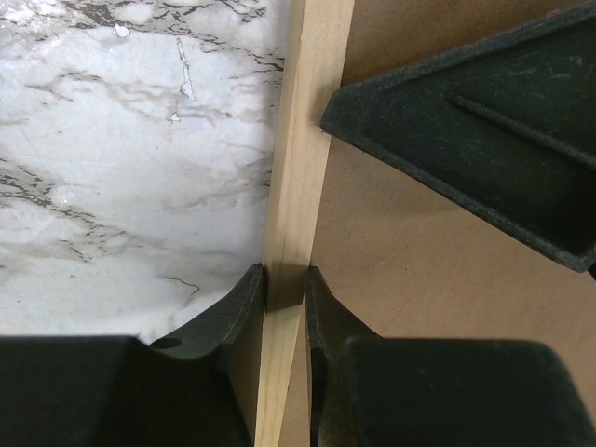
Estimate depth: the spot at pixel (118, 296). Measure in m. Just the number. 0.142
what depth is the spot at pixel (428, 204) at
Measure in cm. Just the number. 15.3
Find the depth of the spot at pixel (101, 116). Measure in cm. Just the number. 11.2
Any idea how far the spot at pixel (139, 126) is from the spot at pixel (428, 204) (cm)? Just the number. 11.4
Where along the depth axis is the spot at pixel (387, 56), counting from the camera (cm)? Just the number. 12.1
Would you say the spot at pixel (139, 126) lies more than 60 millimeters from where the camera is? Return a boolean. True
